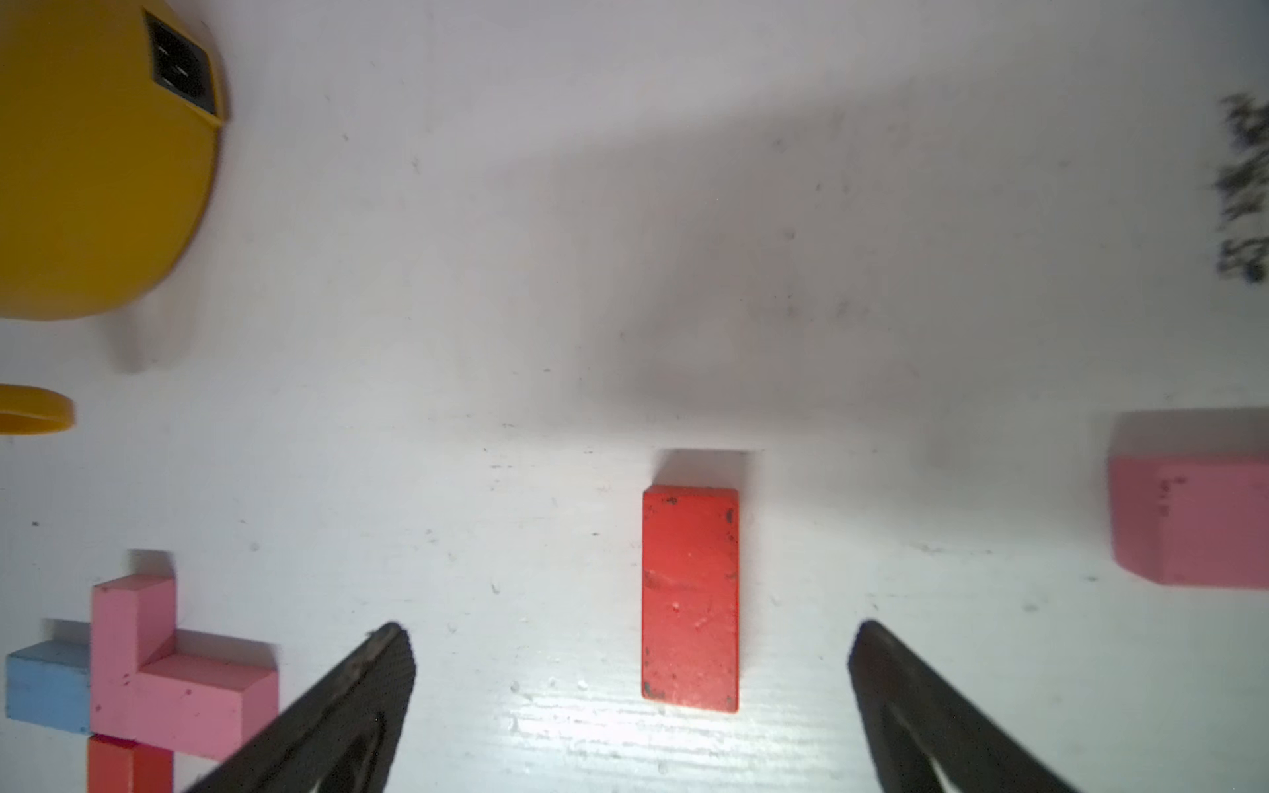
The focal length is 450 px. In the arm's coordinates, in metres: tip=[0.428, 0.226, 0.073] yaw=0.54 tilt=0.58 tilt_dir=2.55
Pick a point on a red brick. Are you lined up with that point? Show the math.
Red brick: at (689, 597)
Going straight down, the gripper lands at: (671, 577)
Offset right in the image ≈ 0.005 m
Offset up in the image ≈ -0.004 m
Image right, in the arm's axes = (cos(yaw), sin(yaw)) = (cos(0.54), sin(0.54)) = (0.858, 0.514)
Image up, in the arm's axes = (-sin(yaw), cos(yaw)) = (-0.514, 0.858)
Move = offset right × image right + offset up × image up = 0.005 × (0.858, 0.514) + (-0.004) × (-0.514, 0.858) = (0.006, -0.001) m
Goal = tip + move = (0.428, 0.226) + (0.006, -0.001) = (0.434, 0.225) m
Distance to move = √(0.006² + (-0.001)²) = 0.006 m
Lined up (within 0.02 m)? 0.006 < 0.02, so yes
